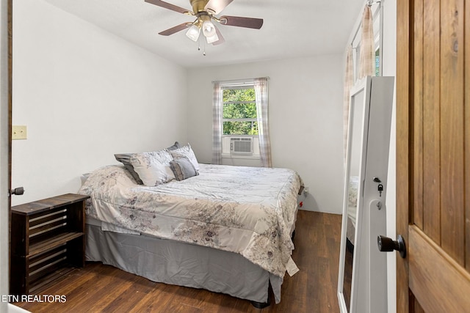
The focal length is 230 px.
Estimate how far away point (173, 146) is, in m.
3.628
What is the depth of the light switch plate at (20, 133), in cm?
207.4
